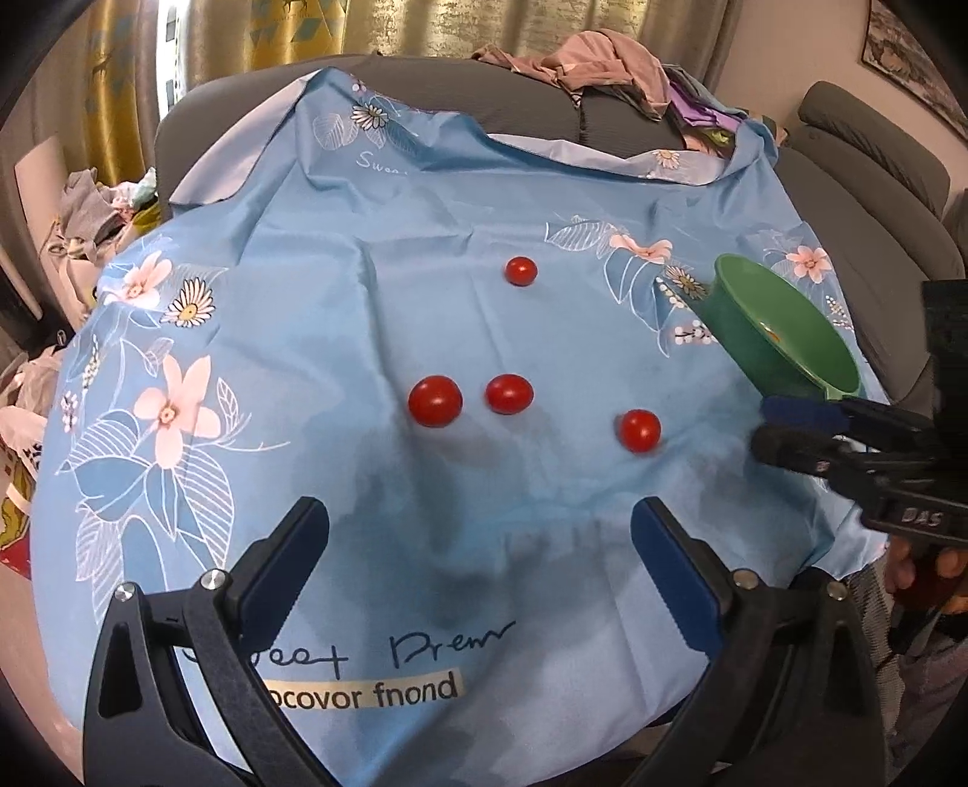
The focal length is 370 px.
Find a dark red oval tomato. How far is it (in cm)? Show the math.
Position in the image: (435, 402)
Opposite edges: (408, 401), (462, 401)
Span in the image = 462 - 408 = 54 px
Physical span ≈ 3.2 cm
Distance = focal length · physical span / span in the image = 370 · 3.2 / 54 = 21.9 cm
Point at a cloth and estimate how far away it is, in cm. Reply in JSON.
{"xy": [482, 602], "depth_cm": 14.4}
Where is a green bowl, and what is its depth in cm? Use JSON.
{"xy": [751, 326], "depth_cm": 23.9}
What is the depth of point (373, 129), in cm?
43.8
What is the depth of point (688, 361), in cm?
28.8
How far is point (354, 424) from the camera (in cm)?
20.1
